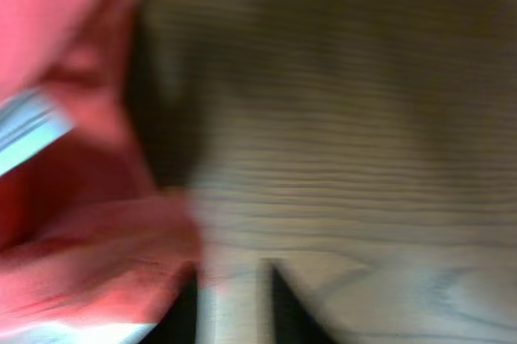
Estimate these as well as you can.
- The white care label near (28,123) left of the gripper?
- Yes
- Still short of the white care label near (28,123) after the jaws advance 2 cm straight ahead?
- Yes
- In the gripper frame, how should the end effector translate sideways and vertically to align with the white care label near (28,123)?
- Left: 8.7 cm / up: 3.5 cm
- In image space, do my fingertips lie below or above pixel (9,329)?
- Above
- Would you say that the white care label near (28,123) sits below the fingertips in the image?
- No
